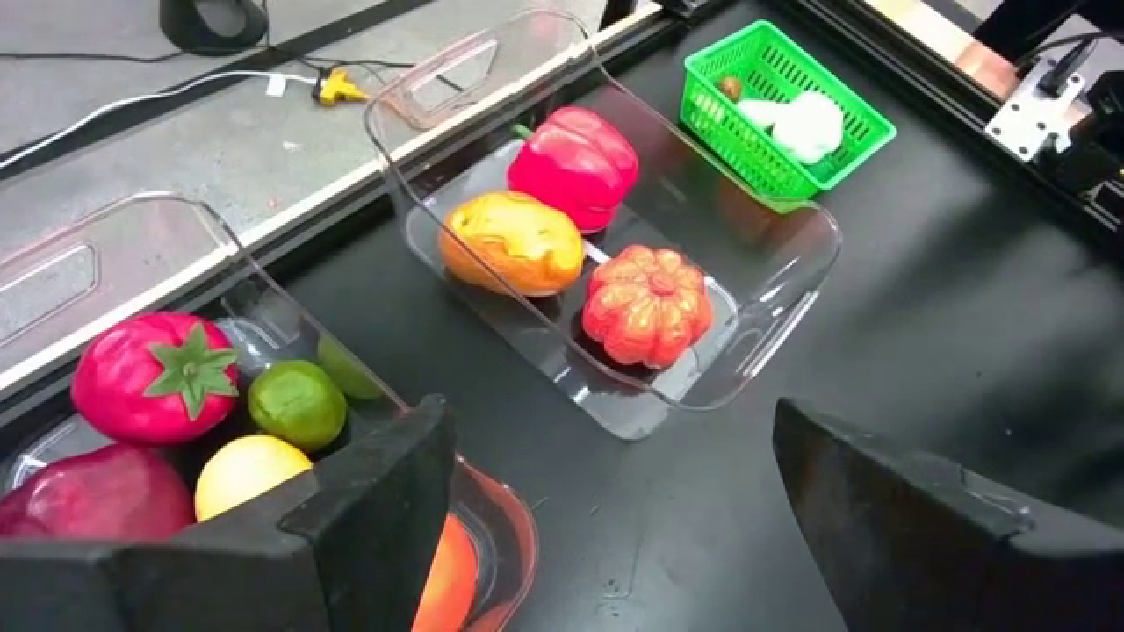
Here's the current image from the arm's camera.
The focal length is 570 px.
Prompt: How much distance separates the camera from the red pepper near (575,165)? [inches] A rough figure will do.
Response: That's 14 inches.

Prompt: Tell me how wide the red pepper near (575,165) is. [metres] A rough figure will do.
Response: Close to 0.07 metres.

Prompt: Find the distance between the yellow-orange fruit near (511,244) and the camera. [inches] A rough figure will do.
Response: Its depth is about 14 inches.

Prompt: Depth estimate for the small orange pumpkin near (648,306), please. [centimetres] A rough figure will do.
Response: The small orange pumpkin near (648,306) sits about 34 centimetres away.

